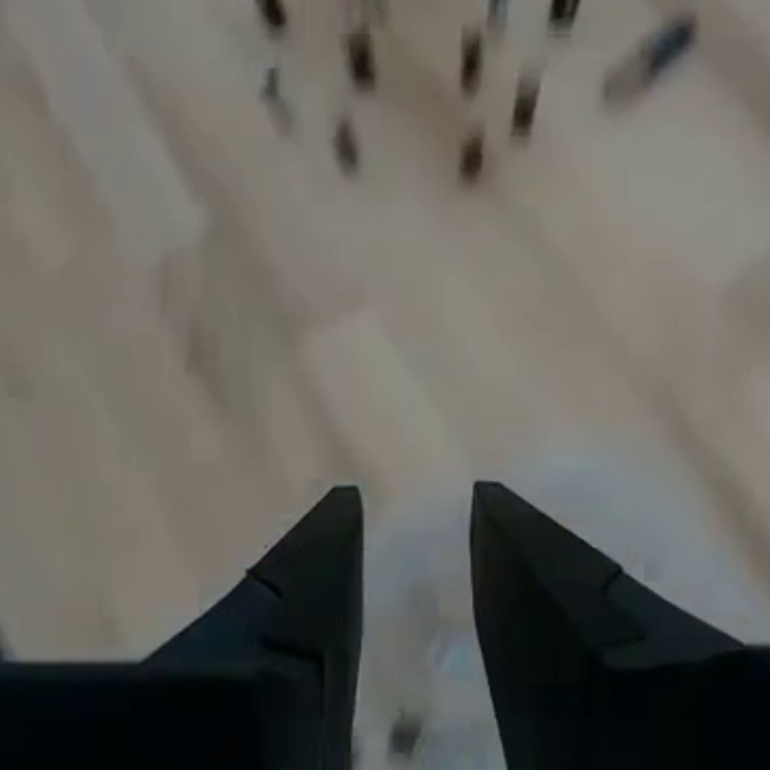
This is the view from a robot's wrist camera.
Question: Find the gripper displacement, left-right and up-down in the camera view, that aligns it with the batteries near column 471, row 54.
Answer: Right by 56 millimetres / up by 92 millimetres

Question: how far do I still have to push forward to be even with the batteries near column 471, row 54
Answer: Roughly 297 millimetres

